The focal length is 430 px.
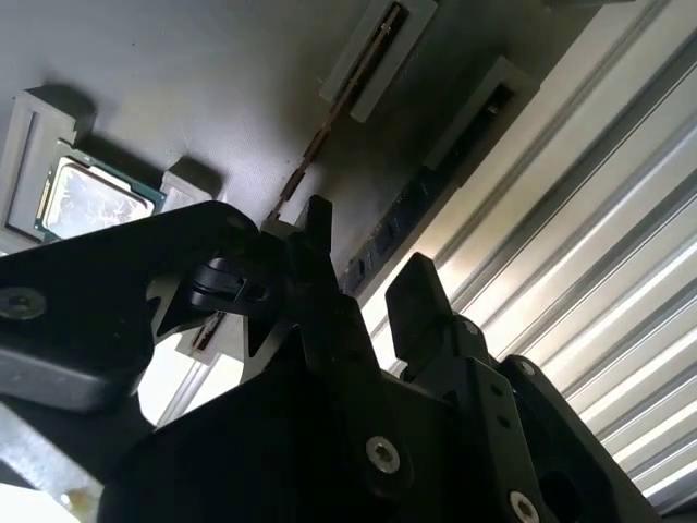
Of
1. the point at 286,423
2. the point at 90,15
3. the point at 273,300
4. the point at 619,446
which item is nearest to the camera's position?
the point at 286,423

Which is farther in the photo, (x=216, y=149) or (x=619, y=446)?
(x=619, y=446)

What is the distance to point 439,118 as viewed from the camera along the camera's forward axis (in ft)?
0.469

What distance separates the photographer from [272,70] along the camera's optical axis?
0.136m

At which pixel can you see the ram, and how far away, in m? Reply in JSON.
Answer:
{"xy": [429, 181], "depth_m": 0.138}

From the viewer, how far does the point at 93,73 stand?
0.136 meters

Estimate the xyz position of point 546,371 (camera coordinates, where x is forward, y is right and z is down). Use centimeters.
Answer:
(20.6, 9.5, 5.3)

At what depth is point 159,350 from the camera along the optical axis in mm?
202

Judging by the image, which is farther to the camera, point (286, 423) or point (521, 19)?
point (521, 19)

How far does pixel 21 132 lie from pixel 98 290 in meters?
0.100

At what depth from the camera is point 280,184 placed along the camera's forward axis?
154 millimetres

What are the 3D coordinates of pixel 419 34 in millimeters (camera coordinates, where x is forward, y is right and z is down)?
(114, 19, -60)

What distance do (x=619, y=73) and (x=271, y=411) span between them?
0.153 metres

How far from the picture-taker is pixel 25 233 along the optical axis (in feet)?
0.512

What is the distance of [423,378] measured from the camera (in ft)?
0.373

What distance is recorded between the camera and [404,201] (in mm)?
150

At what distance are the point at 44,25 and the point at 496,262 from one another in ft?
0.579

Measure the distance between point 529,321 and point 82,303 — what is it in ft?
0.577
